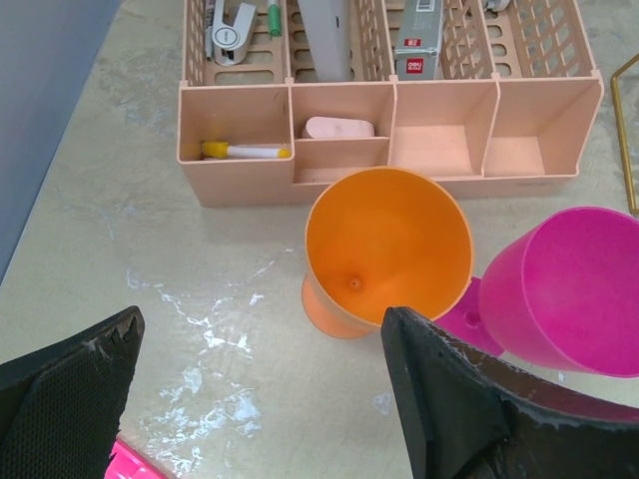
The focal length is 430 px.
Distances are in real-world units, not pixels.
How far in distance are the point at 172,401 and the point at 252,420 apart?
0.217 feet

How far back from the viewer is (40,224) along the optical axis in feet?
1.212

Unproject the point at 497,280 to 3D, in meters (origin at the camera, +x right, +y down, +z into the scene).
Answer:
(0.096, 0.023, 0.238)

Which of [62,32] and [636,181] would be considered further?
[636,181]

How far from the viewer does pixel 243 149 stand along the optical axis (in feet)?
1.152

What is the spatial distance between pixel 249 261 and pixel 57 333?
0.562 ft

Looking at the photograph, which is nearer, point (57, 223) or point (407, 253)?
point (407, 253)

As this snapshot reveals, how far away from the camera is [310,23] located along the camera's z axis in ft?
0.936

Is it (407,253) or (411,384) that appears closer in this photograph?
(411,384)

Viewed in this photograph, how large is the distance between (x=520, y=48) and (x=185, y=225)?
1.229 ft

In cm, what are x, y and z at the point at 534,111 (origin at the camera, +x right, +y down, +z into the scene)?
(18.5, -11.1, 38.1)

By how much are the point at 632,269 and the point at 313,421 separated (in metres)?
0.239

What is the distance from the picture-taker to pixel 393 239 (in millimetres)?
280

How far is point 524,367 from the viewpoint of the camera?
364 millimetres

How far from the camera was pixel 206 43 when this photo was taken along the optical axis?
1.363 ft

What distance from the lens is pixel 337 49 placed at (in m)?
0.313

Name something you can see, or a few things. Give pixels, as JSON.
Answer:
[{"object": "orange glass", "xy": [388, 244]}, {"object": "pink glass", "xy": [588, 289]}]

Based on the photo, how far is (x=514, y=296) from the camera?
0.720ft
